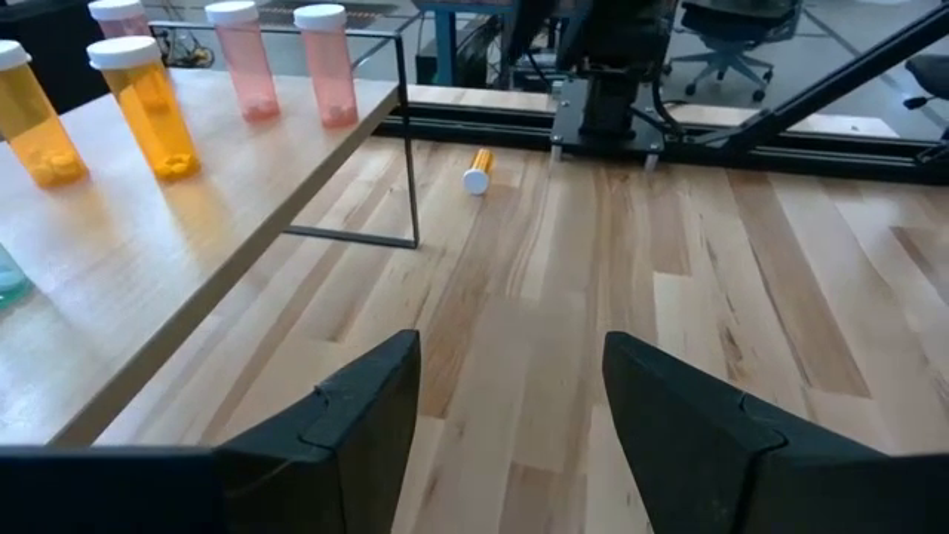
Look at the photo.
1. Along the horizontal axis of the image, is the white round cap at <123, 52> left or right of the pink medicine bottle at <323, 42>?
left
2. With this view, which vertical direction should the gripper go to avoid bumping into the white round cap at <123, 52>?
down
